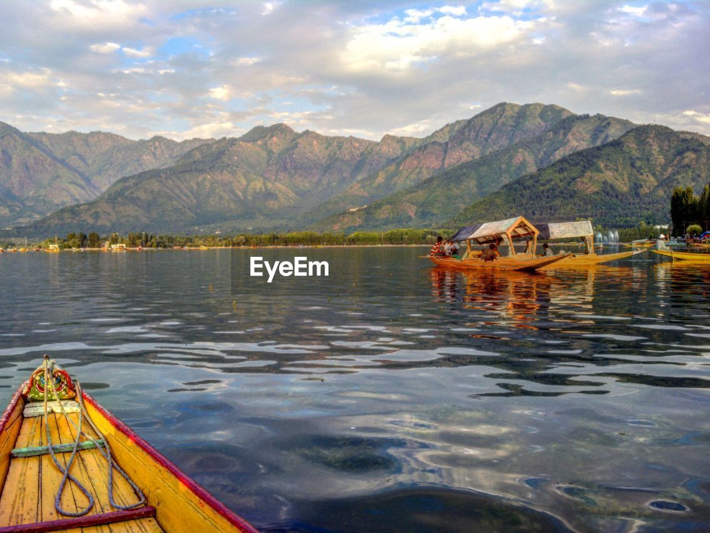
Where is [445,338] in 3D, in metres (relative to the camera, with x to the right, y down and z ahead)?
(3.73, 2.97, 21.97)

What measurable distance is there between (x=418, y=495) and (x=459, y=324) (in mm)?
17734

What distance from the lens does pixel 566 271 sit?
217 feet

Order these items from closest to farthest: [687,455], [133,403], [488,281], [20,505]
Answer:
[20,505]
[687,455]
[133,403]
[488,281]

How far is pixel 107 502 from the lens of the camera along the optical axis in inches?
290

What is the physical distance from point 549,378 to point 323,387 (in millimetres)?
6362

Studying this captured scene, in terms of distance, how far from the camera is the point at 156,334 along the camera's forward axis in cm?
2429

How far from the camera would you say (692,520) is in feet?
24.0

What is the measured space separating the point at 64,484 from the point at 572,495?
25.1ft

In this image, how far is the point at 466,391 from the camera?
1394cm

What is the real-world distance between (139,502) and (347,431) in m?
4.73

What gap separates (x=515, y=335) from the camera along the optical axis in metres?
22.1

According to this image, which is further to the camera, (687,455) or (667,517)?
(687,455)

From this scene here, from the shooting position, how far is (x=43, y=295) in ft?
145

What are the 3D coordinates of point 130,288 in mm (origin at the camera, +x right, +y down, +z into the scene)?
(-21560, 2122, 50960)

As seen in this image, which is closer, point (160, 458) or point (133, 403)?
point (160, 458)

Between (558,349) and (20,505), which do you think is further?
(558,349)

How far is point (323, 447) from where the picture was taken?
1029 cm

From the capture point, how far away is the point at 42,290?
164ft

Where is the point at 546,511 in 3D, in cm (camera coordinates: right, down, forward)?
(273, 349, 760)

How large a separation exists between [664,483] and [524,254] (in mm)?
56037

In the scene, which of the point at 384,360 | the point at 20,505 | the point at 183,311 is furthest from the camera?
the point at 183,311

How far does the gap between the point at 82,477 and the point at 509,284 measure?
42.5 m
